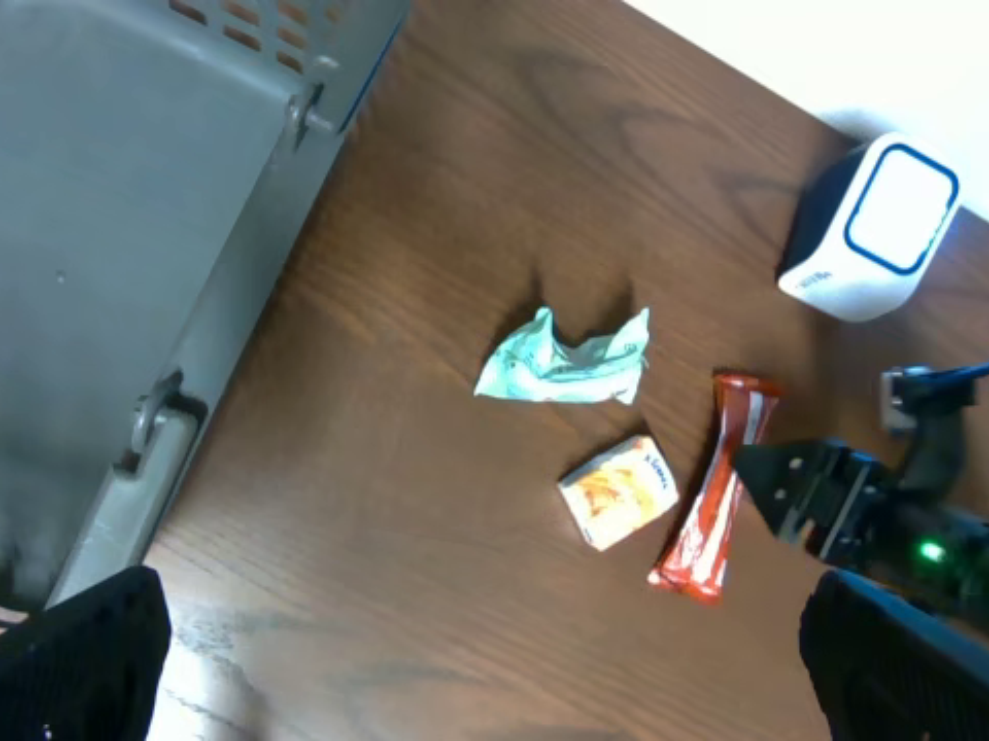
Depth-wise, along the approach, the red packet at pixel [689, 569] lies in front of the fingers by 30.4 cm.
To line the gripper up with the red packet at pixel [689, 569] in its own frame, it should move 15.3 cm right and 27.2 cm down.
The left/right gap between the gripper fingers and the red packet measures 15.3 cm right.
